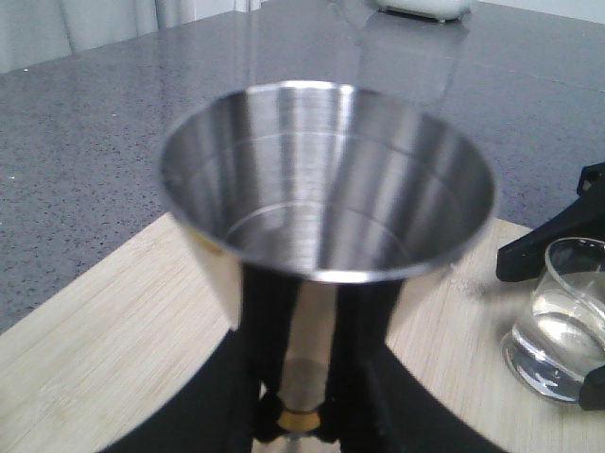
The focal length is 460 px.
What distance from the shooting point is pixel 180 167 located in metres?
0.077

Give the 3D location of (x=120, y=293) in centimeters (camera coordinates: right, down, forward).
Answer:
(-9.4, 4.5, 24.2)

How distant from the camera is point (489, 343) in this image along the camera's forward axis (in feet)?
0.785

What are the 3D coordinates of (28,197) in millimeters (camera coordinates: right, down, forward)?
(-193, -7, 332)

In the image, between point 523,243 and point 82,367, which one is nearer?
point 82,367

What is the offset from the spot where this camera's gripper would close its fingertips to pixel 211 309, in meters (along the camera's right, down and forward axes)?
(-0.047, 0.019, 0.124)

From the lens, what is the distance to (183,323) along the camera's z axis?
0.757ft

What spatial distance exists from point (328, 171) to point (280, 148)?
12 mm

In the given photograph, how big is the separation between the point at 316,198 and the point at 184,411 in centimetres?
5.6

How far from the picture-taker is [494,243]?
31.1cm

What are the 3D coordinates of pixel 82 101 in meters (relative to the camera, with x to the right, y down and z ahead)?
(-0.221, -0.106, 0.471)

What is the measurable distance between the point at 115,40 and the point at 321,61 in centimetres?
28.3

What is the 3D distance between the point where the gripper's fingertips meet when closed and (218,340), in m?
0.119

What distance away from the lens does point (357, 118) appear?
99mm

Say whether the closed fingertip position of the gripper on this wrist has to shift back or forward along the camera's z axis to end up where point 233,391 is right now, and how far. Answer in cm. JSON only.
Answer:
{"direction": "back", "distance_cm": 4.2}

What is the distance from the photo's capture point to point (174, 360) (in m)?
0.213

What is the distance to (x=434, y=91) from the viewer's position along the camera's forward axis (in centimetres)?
60.2

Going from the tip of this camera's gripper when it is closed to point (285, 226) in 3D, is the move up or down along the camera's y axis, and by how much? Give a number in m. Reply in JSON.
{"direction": "up", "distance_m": 0.029}

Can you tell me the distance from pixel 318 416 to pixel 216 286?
0.129ft

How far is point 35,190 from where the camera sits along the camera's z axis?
34.0 cm

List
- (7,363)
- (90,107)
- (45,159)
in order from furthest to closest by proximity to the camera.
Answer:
(90,107)
(45,159)
(7,363)

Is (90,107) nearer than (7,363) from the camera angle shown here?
No

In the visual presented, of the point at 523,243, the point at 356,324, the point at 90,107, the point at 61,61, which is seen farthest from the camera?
the point at 61,61

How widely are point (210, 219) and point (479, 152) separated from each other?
0.050 meters

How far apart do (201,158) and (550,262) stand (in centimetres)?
18.4

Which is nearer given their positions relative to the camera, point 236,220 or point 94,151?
point 236,220

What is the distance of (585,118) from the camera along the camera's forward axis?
0.575 m
